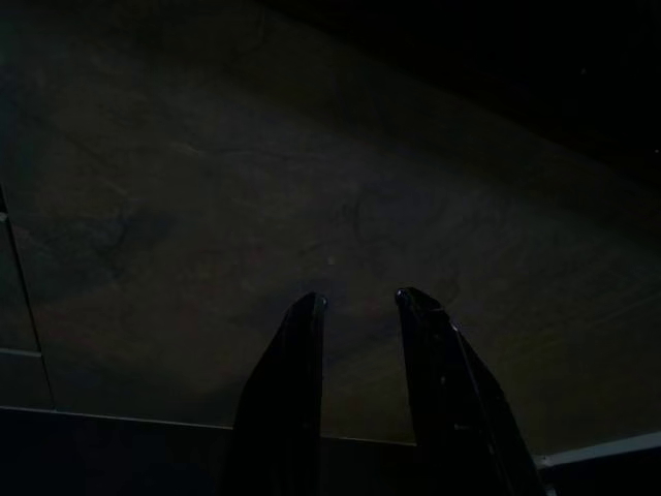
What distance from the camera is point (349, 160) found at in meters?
0.204

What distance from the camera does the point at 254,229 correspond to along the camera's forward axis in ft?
0.768

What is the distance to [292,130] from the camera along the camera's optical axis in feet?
0.624

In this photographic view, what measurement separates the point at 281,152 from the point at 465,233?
0.118 m

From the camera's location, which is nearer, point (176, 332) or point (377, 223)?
point (377, 223)

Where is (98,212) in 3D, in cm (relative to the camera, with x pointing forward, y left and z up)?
(22.0, 12.3, 1.9)

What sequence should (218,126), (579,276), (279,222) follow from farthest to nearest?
(579,276) > (279,222) > (218,126)

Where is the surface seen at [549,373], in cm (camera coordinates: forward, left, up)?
(39.9, -20.4, -11.9)

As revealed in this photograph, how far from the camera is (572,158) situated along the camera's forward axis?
0.211 meters

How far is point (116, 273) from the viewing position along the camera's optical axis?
25.6 centimetres

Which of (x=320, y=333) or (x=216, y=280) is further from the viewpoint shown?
(x=216, y=280)

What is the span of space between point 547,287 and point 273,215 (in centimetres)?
20.2

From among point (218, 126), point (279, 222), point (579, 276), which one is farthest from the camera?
point (579, 276)

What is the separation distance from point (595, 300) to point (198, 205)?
0.287 metres

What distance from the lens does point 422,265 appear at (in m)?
0.267

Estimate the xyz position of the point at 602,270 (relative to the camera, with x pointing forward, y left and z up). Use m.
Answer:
(0.286, -0.182, -0.015)

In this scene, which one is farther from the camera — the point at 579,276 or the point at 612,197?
the point at 579,276

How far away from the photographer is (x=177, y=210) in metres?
0.221

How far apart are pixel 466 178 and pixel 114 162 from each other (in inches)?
6.78

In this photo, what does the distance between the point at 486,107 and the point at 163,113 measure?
141mm

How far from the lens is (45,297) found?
0.271m

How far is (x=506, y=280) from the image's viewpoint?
0.947 feet

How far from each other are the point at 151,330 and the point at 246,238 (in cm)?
12.2
